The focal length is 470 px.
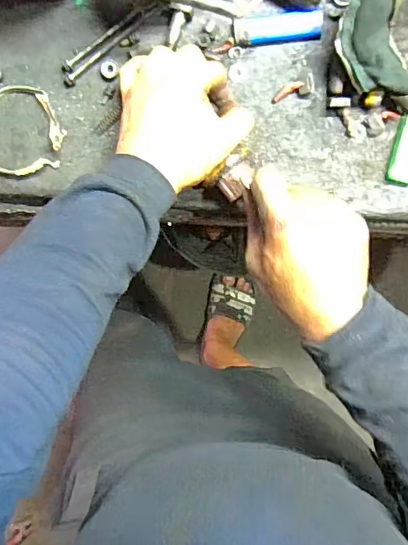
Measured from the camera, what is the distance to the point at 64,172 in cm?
43.6

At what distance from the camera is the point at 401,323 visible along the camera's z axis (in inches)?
13.86

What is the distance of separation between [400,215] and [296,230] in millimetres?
156

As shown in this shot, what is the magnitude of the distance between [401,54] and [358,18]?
4.9cm

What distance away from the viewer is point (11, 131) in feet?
1.428

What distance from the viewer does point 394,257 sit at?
1248mm

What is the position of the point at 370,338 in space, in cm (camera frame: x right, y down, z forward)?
(11.5, 4.4, 34.4)

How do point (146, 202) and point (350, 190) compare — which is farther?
point (350, 190)

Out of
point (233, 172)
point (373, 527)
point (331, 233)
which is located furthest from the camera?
point (233, 172)

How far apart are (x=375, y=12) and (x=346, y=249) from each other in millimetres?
191

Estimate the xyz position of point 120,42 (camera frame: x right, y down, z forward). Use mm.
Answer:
(-79, -217, 419)

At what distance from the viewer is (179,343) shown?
118.0cm

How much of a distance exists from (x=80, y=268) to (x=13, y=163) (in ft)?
0.640

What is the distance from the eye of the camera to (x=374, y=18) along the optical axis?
0.370m

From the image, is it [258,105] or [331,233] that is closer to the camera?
[331,233]

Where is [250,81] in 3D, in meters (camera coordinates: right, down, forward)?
(0.043, -0.179, 0.430)

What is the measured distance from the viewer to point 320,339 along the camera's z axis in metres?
0.351

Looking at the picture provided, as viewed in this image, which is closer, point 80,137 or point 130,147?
point 130,147

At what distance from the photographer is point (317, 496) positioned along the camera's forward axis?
1.063 ft

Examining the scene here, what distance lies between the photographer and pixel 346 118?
42.8 cm

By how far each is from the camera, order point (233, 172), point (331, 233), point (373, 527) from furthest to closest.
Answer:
point (233, 172)
point (331, 233)
point (373, 527)

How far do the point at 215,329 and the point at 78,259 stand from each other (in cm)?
90.6

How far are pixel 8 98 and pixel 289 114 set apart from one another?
0.888 feet
